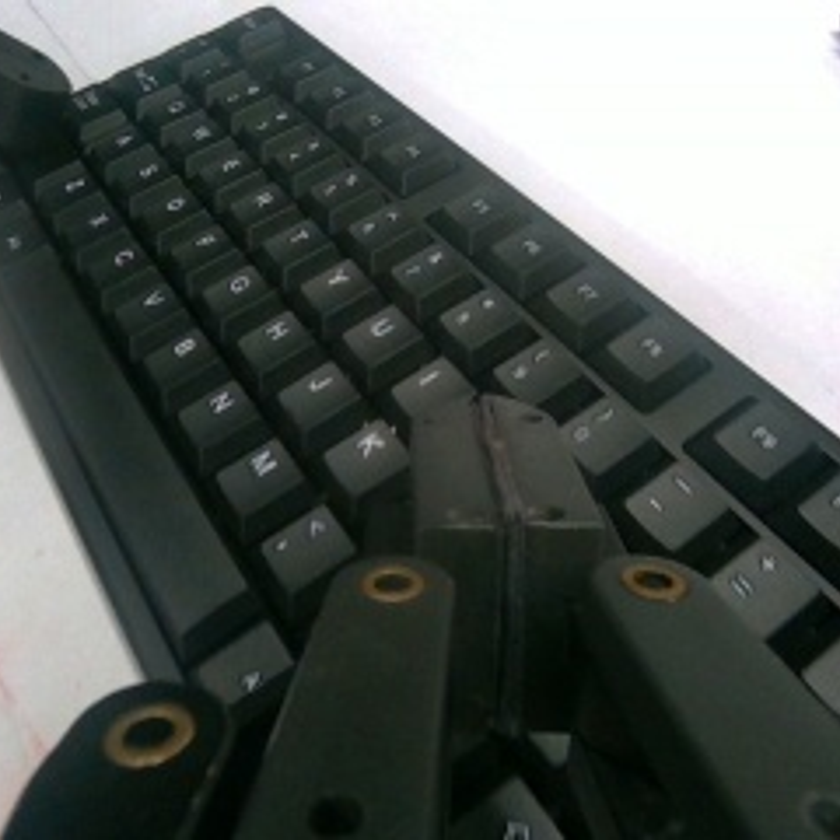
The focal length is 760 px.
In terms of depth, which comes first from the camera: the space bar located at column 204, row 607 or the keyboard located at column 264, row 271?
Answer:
The space bar
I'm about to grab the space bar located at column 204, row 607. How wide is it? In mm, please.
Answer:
15 mm
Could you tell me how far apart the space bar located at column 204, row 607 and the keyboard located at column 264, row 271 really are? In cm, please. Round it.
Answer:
9 cm
